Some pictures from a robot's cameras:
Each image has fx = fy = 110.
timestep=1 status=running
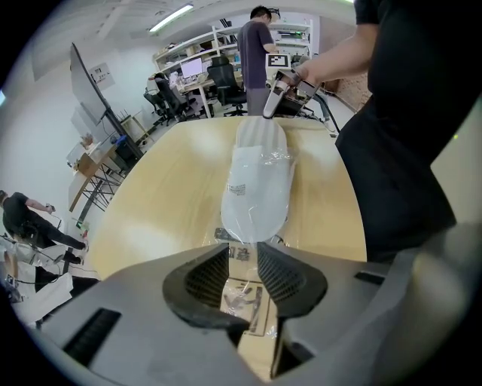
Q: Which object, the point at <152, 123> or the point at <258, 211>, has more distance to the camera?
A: the point at <152, 123>
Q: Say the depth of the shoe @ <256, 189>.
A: roughly 15.0 cm
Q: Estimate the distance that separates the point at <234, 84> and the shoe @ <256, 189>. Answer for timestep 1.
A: roughly 239.2 cm
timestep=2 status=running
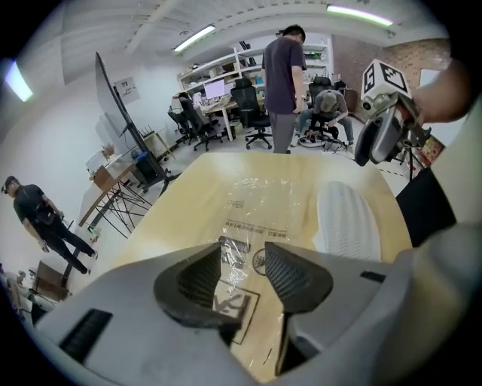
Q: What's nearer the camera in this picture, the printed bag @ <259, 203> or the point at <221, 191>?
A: the printed bag @ <259, 203>
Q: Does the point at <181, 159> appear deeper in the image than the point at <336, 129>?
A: yes
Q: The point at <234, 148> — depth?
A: roughly 221.9 cm
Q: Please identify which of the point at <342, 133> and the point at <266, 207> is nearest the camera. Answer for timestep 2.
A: the point at <266, 207>
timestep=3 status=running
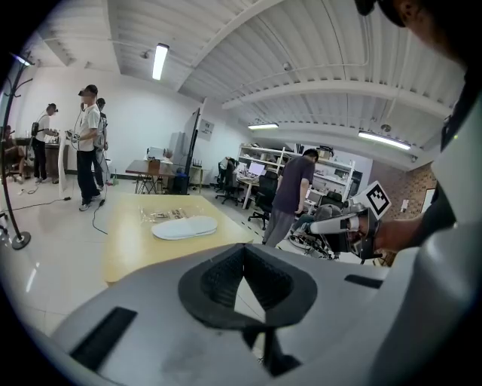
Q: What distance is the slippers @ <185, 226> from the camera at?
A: roughly 47.5 cm
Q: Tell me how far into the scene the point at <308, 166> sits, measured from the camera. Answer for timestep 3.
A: roughly 124.7 cm
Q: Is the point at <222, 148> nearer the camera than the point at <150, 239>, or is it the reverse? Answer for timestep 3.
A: the point at <150, 239>
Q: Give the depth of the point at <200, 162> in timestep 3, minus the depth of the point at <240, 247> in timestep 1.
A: 352.9 cm
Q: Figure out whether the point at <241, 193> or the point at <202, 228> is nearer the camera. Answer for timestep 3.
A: the point at <202, 228>
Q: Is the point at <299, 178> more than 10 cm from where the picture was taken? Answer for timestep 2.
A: yes
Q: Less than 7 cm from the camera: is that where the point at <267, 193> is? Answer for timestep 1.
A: no
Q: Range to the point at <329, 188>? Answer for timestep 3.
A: roughly 277.8 cm
